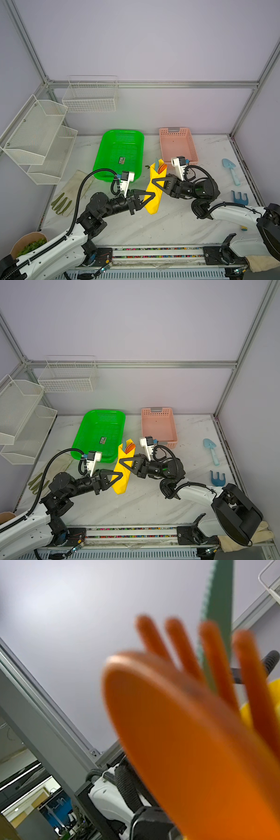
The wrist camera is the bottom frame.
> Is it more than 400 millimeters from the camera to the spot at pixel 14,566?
Yes
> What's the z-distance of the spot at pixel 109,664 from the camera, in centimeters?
It's roughly 8.1 centimeters from the lens.
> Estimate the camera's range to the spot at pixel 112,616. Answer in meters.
It's about 0.720 meters away.
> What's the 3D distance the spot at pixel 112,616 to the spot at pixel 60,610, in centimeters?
13.0 centimeters or so.
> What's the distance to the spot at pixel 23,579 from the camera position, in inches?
Somewhere near 31.0 inches.
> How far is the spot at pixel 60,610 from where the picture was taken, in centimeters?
The depth is 76.8 centimeters.
